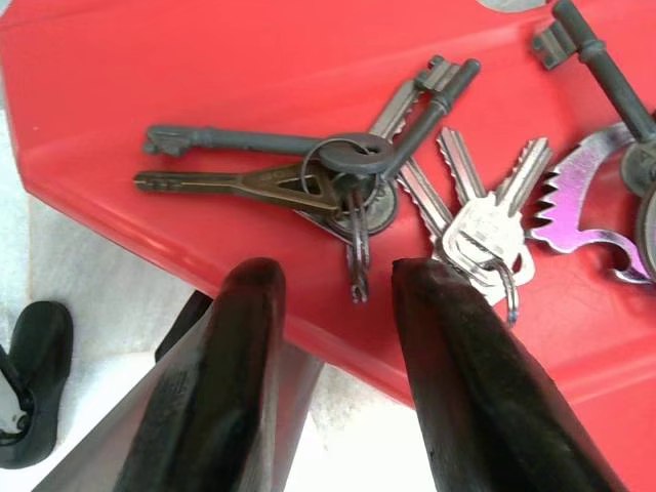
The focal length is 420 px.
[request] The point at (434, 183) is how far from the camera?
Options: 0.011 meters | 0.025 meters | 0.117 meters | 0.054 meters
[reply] 0.117 meters
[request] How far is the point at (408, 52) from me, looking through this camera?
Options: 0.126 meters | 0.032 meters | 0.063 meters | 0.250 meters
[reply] 0.126 meters
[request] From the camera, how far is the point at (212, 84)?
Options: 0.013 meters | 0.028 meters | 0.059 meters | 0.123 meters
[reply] 0.123 meters
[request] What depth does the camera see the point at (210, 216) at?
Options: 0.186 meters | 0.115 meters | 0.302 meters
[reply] 0.115 meters
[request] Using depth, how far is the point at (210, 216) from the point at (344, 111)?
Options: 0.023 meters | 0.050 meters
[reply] 0.050 meters
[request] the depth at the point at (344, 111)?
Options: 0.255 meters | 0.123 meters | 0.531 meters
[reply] 0.123 meters
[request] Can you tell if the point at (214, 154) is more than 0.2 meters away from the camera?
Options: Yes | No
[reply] No
